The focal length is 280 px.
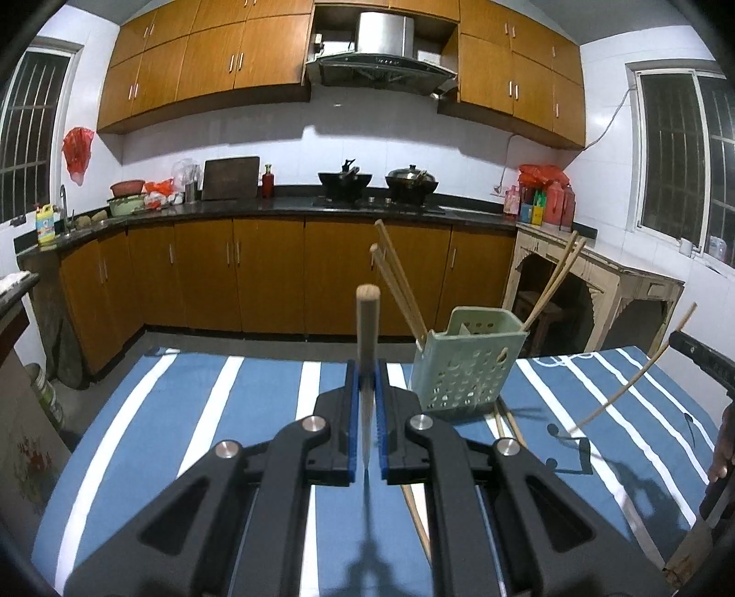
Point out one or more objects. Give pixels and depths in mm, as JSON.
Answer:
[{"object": "blue cloth", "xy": [227, 413], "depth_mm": 327}, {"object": "stove", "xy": [373, 204], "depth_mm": 1522}]

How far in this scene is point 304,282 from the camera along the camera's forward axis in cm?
147.9

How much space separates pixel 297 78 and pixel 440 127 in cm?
104.4

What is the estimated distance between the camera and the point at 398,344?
5.507 ft

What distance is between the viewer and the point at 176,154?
1552mm

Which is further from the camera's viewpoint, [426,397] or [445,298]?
[445,298]

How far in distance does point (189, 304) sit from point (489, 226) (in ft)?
5.932

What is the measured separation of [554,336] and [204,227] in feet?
6.709

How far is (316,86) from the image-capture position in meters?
1.510

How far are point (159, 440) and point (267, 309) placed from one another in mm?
1312

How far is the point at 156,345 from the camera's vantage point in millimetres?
1389

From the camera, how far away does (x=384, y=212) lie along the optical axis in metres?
1.368

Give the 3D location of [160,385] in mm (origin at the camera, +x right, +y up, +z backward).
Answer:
(-327, -136, -343)

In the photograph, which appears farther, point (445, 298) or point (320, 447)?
point (445, 298)

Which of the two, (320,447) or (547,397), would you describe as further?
(547,397)

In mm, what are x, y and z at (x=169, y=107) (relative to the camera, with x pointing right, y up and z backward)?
(-1298, 1259, -1176)

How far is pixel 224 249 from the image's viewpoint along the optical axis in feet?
4.425

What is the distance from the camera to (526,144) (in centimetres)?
176.3
